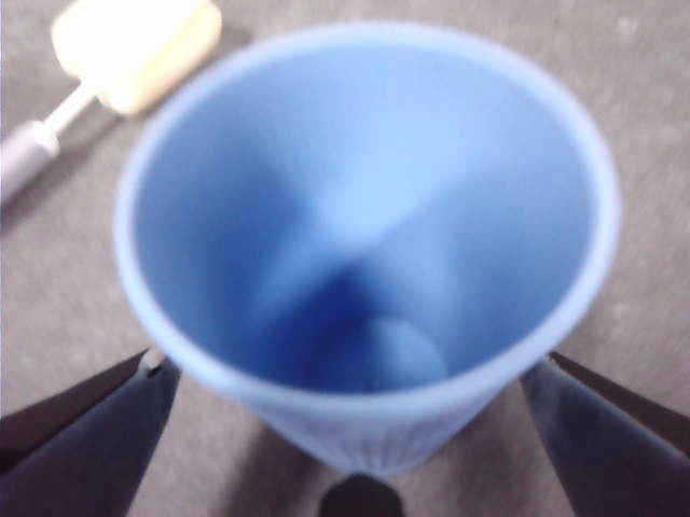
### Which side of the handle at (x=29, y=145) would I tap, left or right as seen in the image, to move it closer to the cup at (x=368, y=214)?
Left.

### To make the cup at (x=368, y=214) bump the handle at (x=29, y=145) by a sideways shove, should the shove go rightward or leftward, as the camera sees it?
Leftward.

